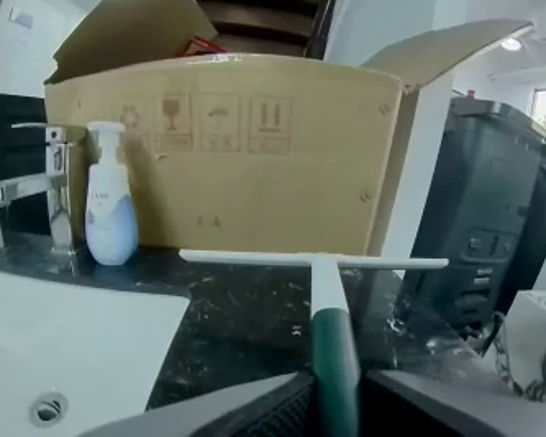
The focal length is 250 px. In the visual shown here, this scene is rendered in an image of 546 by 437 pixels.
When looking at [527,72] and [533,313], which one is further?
[527,72]

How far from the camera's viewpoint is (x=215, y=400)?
7.5 cm

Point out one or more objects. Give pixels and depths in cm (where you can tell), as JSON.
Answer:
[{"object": "faucet", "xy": [56, 174]}, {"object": "dark green handle", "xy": [328, 364], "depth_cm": 9.7}, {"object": "blade", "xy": [307, 257]}]

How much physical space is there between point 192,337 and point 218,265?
0.462 ft

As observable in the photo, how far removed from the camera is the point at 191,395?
14.0 centimetres

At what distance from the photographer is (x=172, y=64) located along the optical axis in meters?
0.281

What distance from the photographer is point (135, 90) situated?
293 mm

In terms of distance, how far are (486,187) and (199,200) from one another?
86.7 centimetres

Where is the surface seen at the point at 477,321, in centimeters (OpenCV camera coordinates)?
(89.4, 44.4, 78.9)

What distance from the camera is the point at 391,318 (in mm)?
237

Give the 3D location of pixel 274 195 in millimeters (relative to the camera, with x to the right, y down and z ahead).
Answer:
(2, -31, 340)

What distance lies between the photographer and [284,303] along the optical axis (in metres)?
0.258

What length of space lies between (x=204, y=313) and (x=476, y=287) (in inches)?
39.35

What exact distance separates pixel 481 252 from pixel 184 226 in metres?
0.941

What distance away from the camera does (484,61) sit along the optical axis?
3.646 metres

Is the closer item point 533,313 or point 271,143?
point 271,143

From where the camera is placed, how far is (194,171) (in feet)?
1.086

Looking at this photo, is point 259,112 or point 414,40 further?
point 414,40
